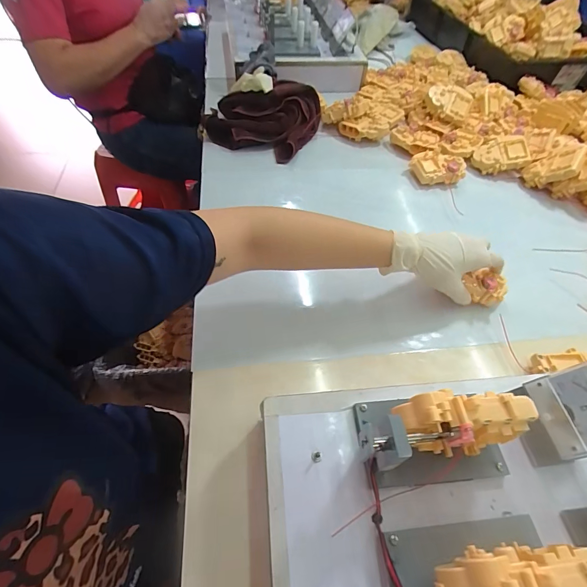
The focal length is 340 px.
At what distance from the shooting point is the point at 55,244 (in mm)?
195

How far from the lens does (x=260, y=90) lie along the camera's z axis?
67.6 centimetres

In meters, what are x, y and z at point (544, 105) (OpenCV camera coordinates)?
(0.545, -0.407, 0.734)

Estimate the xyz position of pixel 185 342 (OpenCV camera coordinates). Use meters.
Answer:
(-0.371, 0.168, 1.163)

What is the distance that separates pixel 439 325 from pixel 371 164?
1.181ft

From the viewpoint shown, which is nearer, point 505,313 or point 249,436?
point 249,436

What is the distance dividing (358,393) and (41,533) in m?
0.252

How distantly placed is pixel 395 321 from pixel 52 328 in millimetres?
387

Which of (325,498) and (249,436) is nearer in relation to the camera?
(325,498)

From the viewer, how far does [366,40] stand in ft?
3.357

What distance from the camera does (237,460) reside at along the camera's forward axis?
0.356 metres

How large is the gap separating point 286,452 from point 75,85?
939 millimetres

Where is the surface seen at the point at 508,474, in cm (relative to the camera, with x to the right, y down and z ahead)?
(18.3, 15.4, 28.9)

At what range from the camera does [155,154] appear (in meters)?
0.971

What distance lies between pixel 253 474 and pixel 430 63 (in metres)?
1.061

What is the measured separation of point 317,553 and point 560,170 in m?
0.711

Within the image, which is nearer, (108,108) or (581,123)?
(581,123)

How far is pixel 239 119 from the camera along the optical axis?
2.261 feet

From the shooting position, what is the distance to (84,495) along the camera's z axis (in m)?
0.230

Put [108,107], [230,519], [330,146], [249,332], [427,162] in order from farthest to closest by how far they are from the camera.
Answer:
[108,107] → [330,146] → [427,162] → [249,332] → [230,519]

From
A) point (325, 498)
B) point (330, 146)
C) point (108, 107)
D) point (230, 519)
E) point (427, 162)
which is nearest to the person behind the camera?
point (325, 498)

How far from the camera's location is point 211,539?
0.321 metres

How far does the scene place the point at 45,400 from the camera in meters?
0.201
